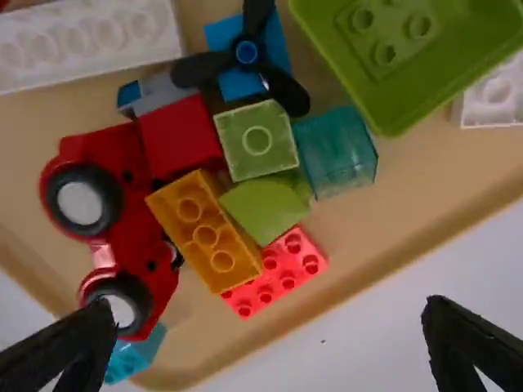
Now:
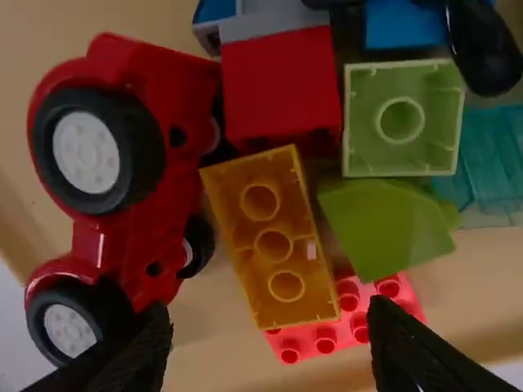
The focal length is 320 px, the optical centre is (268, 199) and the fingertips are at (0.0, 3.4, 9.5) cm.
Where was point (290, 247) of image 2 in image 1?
[216, 235]
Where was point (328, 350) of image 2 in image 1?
[267, 300]
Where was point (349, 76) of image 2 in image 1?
[217, 122]
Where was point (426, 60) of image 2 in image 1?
[260, 101]
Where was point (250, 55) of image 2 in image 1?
[155, 122]
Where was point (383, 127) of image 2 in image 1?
[250, 146]
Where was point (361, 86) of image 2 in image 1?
[229, 124]
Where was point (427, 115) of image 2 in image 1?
[272, 133]
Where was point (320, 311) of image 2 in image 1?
[249, 273]
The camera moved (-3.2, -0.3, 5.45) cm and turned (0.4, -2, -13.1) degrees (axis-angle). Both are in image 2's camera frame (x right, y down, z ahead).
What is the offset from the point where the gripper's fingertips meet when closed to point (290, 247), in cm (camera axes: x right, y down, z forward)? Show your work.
Match in image 1: (216, 235)
Lens distortion: small
Without the rotation = (216, 235) rotated by (-0.4, 2, 13.1) degrees = (220, 226)
Parallax in x = 220 - 290 = -70 px
Pixels from centre = 220 - 268 = -48 px
Depth = (focal length * move right - pixels from centre * move ahead) / parallax = (320 * (-3.2) - (-48) * 5.45) / (-70) = (-1024 - (-261.6)) / (-70) = -762.4 / (-70) = 10.9 cm
Right of the camera = (x - centre x) * depth / focal length = (290 - 268) * 10.9 / 320 = 0.7 cm
Down from the camera = (y - centre y) * depth / focal length = (247 - 199) * 10.9 / 320 = 1.6 cm
From the fingertips = (right, down, depth) - fingertips = (0.7, 1.6, 10.9) - (0.0, 3.4, 9.5) = (0.7, -1.8, 1.4) cm
Is that point where the fingertips would close? no
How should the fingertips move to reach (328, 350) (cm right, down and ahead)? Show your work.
Match in image 1: (267, 300)
Lens distortion: small
Without the rotation = (267, 300) rotated by (-0.4, 2, 13.1) degrees = (255, 301)
Parallax in x = 255 - 328 = -73 px
Pixels from centre = 255 - 268 = -13 px
Depth = (focal length * move right - pixels from centre * move ahead) / parallax = (320 * (-3.2) - (-13) * 5.45) / (-73) = (-1024 - (-70.85)) / (-73) = -953.15 / (-73) = 13.1 cm
Right of the camera = (x - centre x) * depth / focal length = (328 - 268) * 13.1 / 320 = 2.5 cm
Down from the camera = (y - centre y) * depth / focal length = (350 - 199) * 13.1 / 320 = 6.2 cm
From the fingertips = (right, down, depth) - fingertips = (2.5, 6.2, 13.1) - (0.0, 3.4, 9.5) = (2.5, 2.8, 3.6) cm
Is that point where the fingertips would close? no
